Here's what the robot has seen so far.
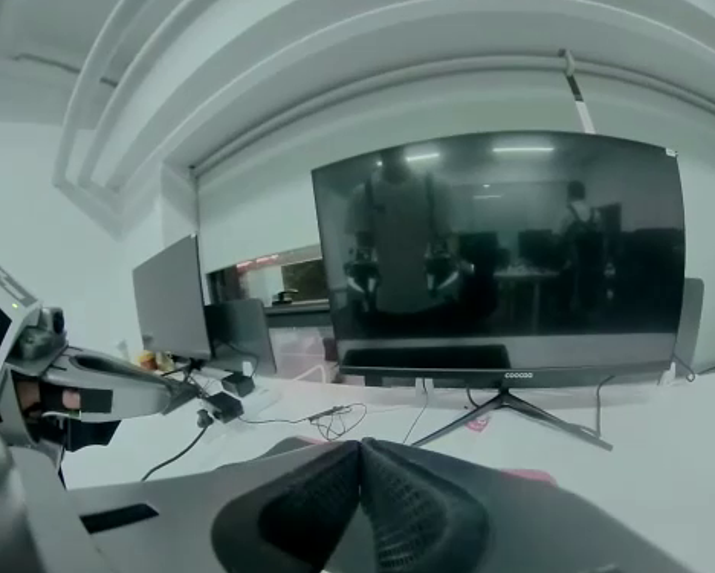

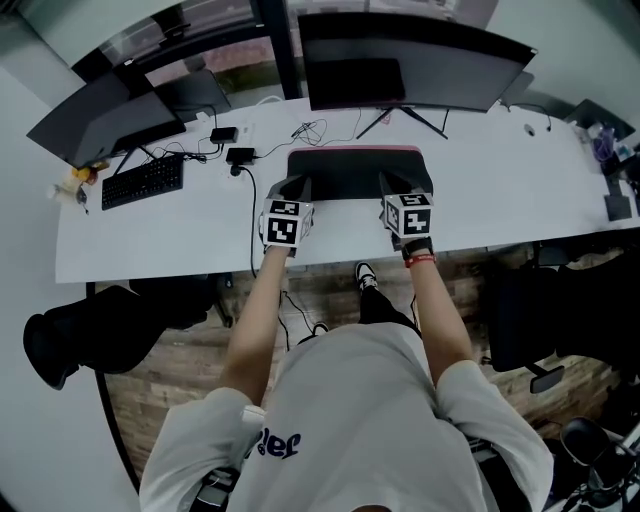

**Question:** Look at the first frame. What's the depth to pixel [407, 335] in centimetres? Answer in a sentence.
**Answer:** I'd estimate 36.0 cm.

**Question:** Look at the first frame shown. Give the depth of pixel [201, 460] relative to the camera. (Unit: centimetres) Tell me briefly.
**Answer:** 29.9 cm or so.

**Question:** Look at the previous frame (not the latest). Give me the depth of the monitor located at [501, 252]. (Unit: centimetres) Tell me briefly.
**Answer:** About 29.9 cm.

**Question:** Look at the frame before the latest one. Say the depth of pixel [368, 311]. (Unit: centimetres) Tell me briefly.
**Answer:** 37.8 cm.

